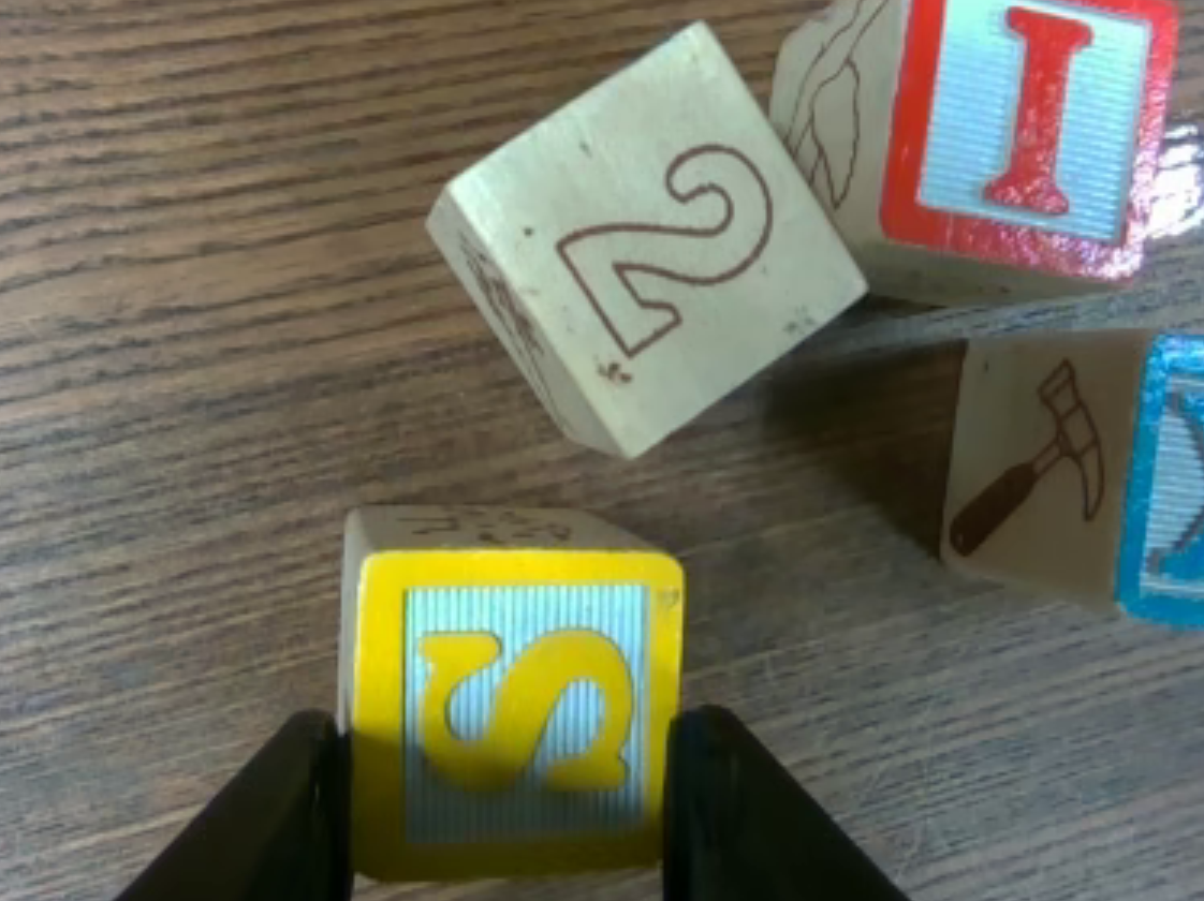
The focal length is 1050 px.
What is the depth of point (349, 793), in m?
0.091
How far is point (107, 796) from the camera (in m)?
0.116
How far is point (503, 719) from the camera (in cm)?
9.3
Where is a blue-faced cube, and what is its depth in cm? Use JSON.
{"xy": [1163, 455], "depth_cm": 10.5}
